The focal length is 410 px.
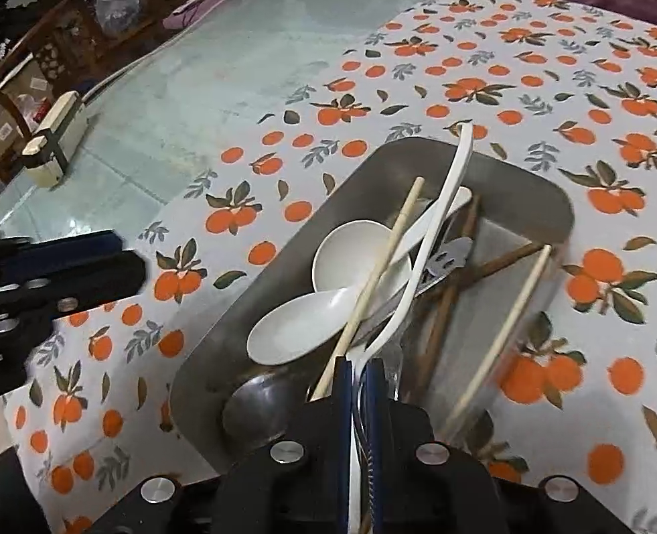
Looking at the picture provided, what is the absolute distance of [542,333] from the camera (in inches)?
7.87

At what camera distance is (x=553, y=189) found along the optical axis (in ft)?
0.610

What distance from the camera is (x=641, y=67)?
0.989 feet

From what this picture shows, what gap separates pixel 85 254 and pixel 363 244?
5.75 inches

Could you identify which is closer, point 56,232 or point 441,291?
point 441,291

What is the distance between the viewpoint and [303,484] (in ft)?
0.247

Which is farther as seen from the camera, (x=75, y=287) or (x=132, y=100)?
(x=132, y=100)

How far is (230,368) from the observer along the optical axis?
0.700ft

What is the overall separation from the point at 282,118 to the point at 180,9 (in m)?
1.331

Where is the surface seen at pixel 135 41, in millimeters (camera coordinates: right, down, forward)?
(-842, -956, 1438)

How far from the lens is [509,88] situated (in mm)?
326

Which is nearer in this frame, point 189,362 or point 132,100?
point 189,362

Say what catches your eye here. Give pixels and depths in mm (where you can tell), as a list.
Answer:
- metal spoon [257,408]: 214 mm
- white spoon [451,193]
- steel tray [522,193]: 207 mm

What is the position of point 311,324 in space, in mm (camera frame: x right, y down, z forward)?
(-9, 29, 207)

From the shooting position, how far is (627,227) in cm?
21.5

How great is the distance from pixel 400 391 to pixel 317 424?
117mm

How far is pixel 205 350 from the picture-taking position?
196mm

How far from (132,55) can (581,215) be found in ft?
5.798
